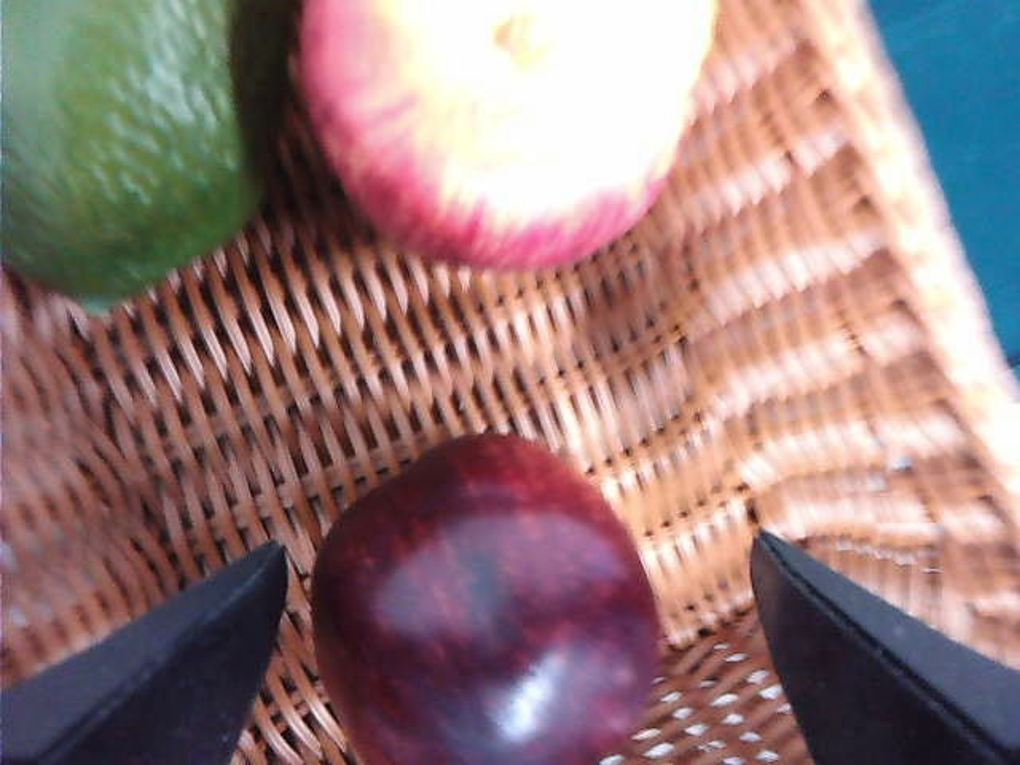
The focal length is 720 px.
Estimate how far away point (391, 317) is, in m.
0.169
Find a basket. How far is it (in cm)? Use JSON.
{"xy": [797, 400], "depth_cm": 16.2}
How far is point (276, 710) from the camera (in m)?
0.163
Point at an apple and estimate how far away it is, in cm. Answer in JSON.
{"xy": [504, 121], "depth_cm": 10.9}
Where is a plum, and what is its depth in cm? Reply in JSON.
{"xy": [488, 604], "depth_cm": 10.9}
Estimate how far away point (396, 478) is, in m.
0.129
